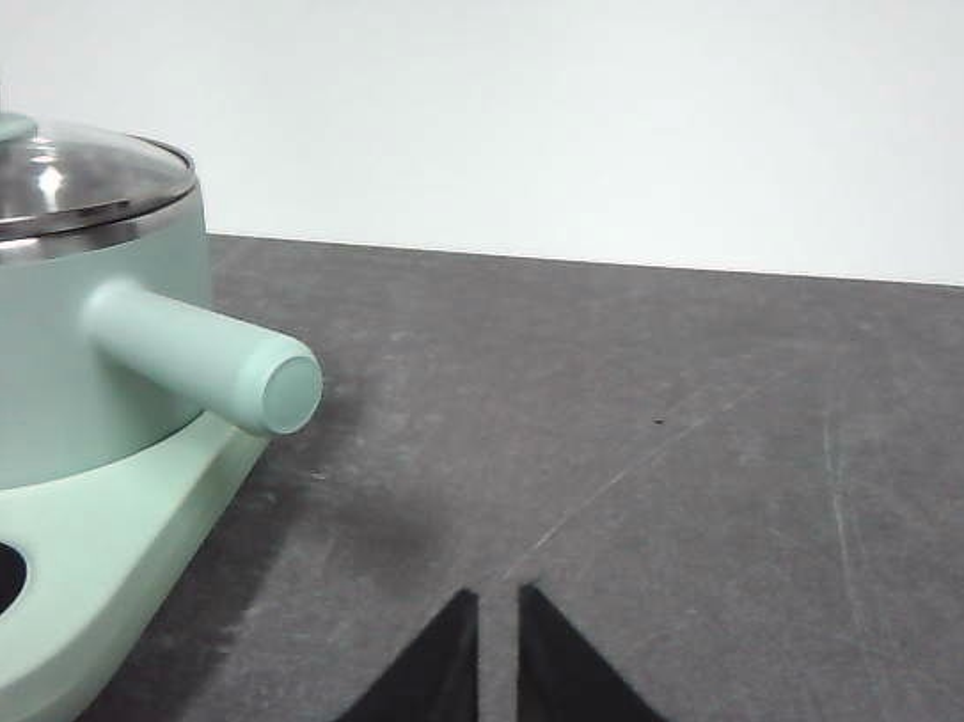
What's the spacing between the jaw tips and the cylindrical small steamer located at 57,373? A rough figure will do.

Roughly 21 cm

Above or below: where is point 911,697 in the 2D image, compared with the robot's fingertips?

Below

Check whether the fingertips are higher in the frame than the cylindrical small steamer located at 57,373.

No

